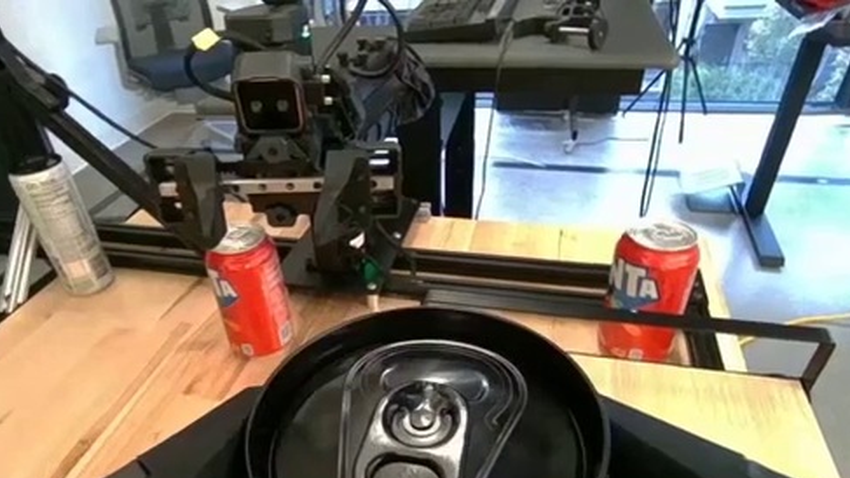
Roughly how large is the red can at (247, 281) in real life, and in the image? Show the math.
True size ≈ 12.6 cm
Edges: (233, 225), (265, 352)
Apparent size = √((265 - 233)² + (352 - 225)²) = 131 px
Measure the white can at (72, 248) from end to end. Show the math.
True size ≈ 14.9 cm
Edges: (37, 172), (93, 292)
Apparent size = √((93 - 37)² + (292 - 172)²) = 132 px
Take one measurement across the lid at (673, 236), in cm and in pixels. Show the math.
True size ≈ 5.3 cm
Edges: (630, 236), (697, 236)
Apparent size = 697 - 630 = 67 px
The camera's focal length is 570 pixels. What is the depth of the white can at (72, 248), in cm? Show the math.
Distance = focal length · true size / apparent size = 570 · 14.9 / 132 = 64.3 cm
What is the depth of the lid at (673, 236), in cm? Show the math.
Distance = focal length · true size / apparent size = 570 · 5.3 / 67 = 45.1 cm
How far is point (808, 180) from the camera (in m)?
2.564
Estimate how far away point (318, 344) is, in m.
0.104
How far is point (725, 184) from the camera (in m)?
2.521
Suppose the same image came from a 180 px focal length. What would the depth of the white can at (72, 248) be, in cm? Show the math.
Distance = focal length · true size / apparent size = 180 · 14.9 / 132 = 20.3 cm
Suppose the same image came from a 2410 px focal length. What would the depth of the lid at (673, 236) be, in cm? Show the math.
Distance = focal length · true size / apparent size = 2410 · 5.3 / 67 = 190.6 cm
